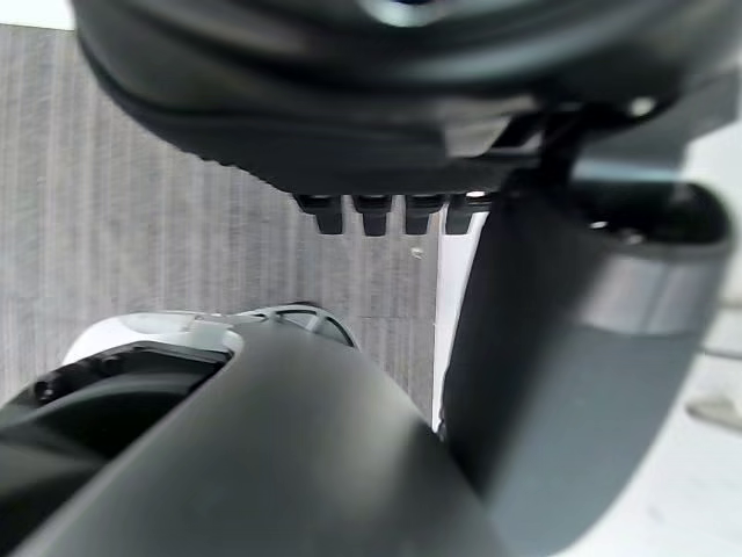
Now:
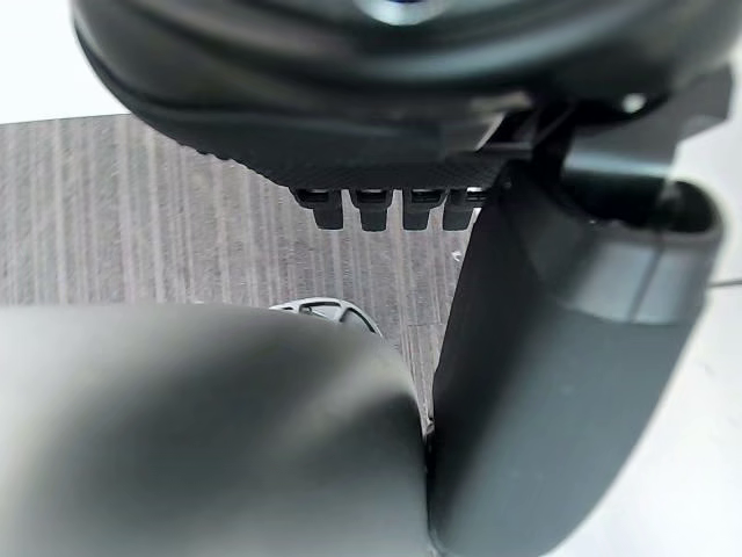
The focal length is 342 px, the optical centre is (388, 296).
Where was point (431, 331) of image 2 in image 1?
[381, 324]
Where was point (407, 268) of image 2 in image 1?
[365, 258]
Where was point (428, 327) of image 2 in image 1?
[378, 320]
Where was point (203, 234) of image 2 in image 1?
[142, 189]
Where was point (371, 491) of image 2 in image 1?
out of view
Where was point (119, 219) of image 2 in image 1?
[45, 157]
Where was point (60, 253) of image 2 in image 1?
out of view
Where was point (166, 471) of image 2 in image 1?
out of view
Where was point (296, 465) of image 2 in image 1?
out of view
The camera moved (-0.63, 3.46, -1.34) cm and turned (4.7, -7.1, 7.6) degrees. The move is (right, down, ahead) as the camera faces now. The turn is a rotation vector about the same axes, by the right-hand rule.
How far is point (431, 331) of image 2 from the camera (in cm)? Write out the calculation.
Match in image 1: (381, 324)
Lens distortion: small
Corrected for the turn = (381, 324) rotated by (-4.7, 7.1, -7.6) degrees = (429, 351)
Disparity in y = 351 - 331 = 20 px
Pixels from centre = 351 - 296 = 55 px
Depth = (focal length × move down - pixels from centre × move ahead) / disparity = (342 × 3.46 - 55 × (-1.34)) / 20 = (1183.32 - (-73.7)) / 20 = 1257.02 / 20 = 62.9 cm
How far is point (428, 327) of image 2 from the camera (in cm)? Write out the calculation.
Match in image 1: (378, 320)
Lens distortion: small
Corrected for the turn = (378, 320) rotated by (-4.7, 7.1, -7.6) degrees = (426, 347)
Disparity in y = 347 - 327 = 20 px
Pixels from centre = 347 - 296 = 51 px
Depth = (focal length × move down - pixels from centre × move ahead) / disparity = (342 × 3.46 - 51 × (-1.34)) / 20 = (1183.32 - (-68.34)) / 20 = 1251.66 / 20 = 62.6 cm
